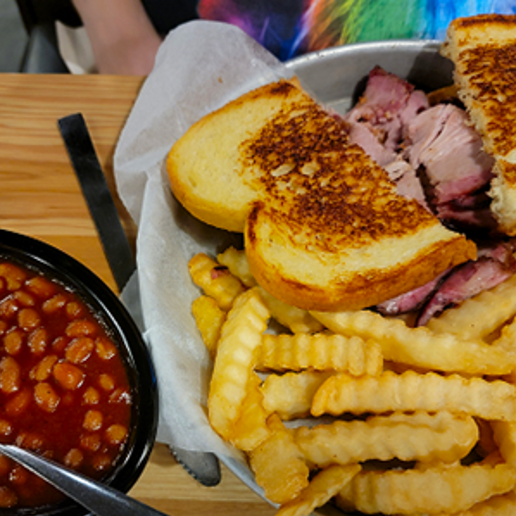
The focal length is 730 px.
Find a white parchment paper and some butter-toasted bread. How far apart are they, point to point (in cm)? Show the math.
White parchment paper: pixel (169, 228), depth ≈ 34.9 cm
Butter-toasted bread: pixel (309, 202), depth ≈ 34.1 cm
Gap across the image ≈ 6.7 cm
Depth gap = 34.9 - 34.1 = 0.8 cm
Distance = √(gap across the image² + depth gap²) = √(6.7² + 0.8²) = 6.7 cm
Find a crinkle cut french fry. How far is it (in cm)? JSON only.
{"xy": [434, 396], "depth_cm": 28.4}
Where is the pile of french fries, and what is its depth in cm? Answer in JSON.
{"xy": [437, 392], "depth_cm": 28.4}
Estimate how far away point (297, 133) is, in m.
0.354
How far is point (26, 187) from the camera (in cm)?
38.3
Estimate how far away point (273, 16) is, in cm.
44.7
